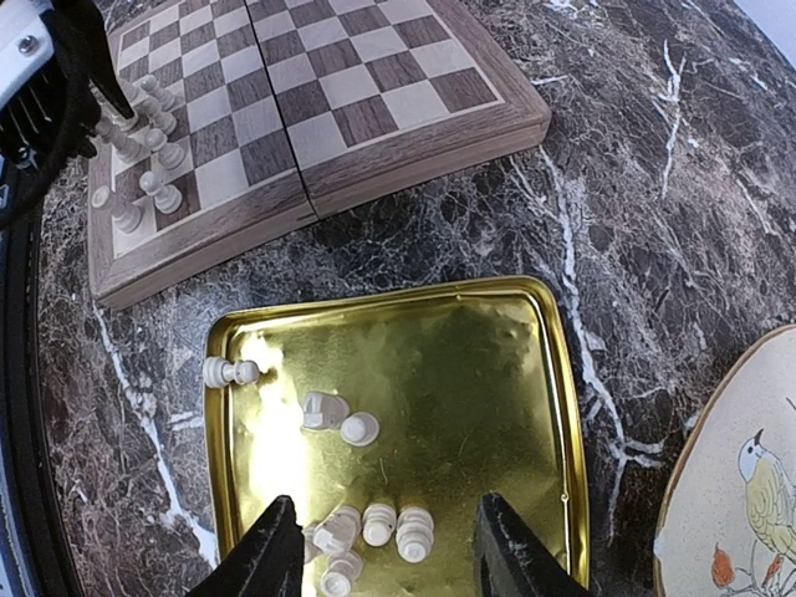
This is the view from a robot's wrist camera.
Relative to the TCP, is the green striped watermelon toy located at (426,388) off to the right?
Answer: I don't see a green striped watermelon toy.
Locate the bird-painted plate and estimate the distance from the camera (centimetres).
Answer: (734,498), 15 cm
Can you confirm the jaws are lined up with the gold tray located at (522,373) to within 5 cm?
Answer: no
